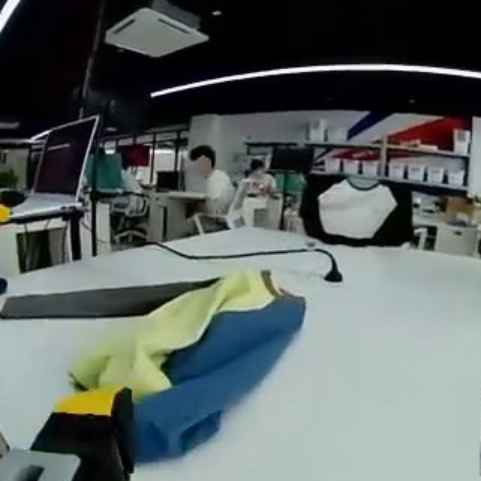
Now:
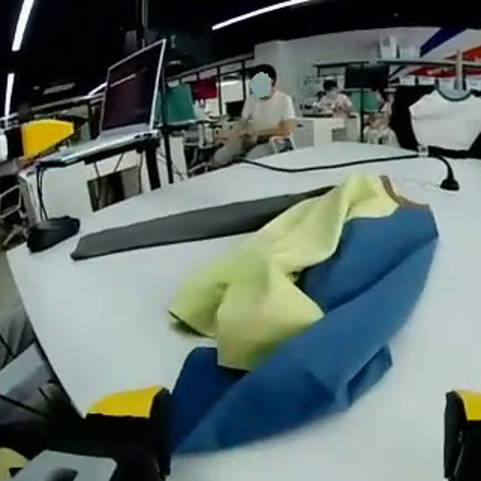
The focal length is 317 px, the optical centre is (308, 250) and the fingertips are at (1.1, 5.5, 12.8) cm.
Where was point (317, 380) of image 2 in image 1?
[157, 430]
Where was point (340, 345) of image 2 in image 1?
[181, 408]
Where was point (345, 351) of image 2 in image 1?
[183, 412]
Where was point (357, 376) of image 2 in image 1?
[190, 430]
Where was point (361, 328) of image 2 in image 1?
[198, 398]
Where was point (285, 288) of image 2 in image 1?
[145, 366]
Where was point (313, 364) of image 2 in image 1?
[157, 419]
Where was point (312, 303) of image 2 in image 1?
[165, 378]
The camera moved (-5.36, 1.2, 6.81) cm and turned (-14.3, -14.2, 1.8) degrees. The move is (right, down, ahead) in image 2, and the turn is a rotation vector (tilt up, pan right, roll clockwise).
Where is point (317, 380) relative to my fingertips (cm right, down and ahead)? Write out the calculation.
In image 1: (157, 430)
Lens distortion: too large to triangulate
Depth ≈ 14.3 cm
Right of the camera ≈ 0.4 cm
Down from the camera ≈ 6.3 cm
Offset = (right, down, depth) - fingertips = (0.4, 6.3, 14.3) - (1.1, 5.5, 12.8) = (-0.7, 0.8, 1.5) cm
Between the fingers? no
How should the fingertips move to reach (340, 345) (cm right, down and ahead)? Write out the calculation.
In image 1: (181, 408)
Lens distortion: too large to triangulate
Depth ≈ 15.8 cm
Right of the camera ≈ 1.7 cm
Down from the camera ≈ 4.9 cm
Offset = (right, down, depth) - fingertips = (1.7, 4.9, 15.8) - (1.1, 5.5, 12.8) = (0.6, -0.6, 3.0) cm
Between the fingers? no
